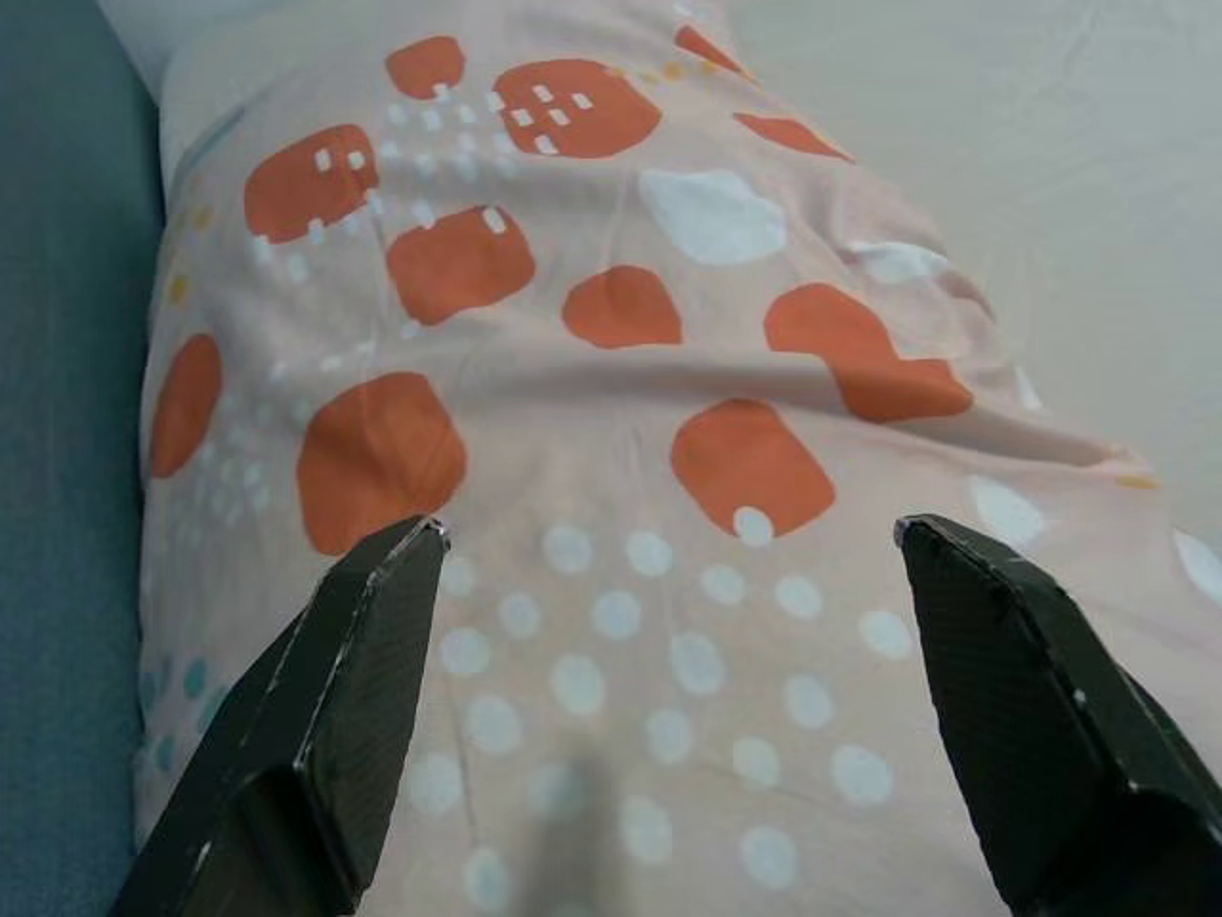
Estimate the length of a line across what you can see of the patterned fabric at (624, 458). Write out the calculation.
True span ~ 36.7 cm
Opposite edges: (146, 458), (1137, 458)
Span in the image = 1137 - 146 = 991 px
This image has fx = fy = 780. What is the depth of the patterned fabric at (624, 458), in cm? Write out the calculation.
Depth = focal length * true span / span in the image = 780 * 36.7 / 991 = 28.9 cm
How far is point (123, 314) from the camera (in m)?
0.413
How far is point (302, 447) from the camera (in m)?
0.254
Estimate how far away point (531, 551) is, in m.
0.217
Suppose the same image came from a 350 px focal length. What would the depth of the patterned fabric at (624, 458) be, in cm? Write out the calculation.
Depth = focal length * true span / span in the image = 350 * 36.7 / 991 = 13.0 cm
